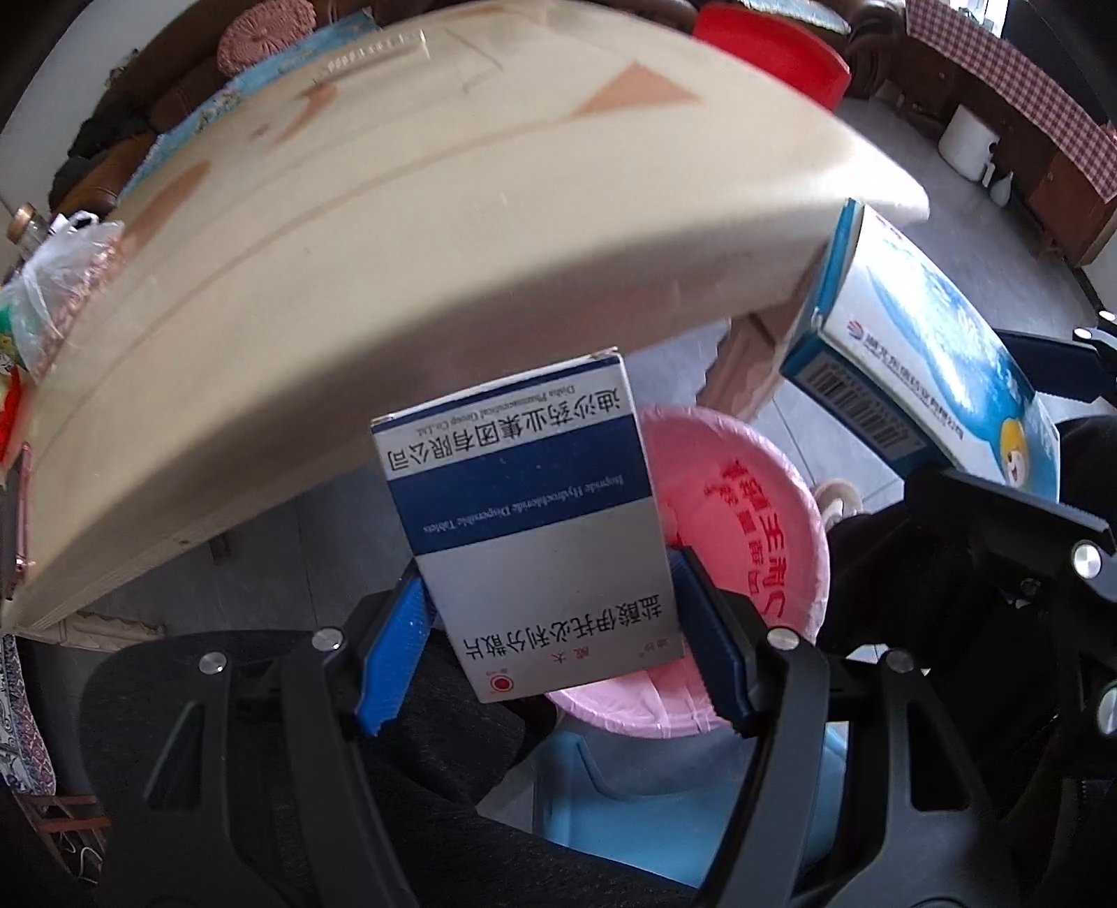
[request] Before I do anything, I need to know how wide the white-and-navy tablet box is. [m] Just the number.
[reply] 0.060
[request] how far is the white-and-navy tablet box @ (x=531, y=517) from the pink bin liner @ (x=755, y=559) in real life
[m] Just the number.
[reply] 0.363
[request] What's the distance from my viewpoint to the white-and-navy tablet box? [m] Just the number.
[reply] 0.097
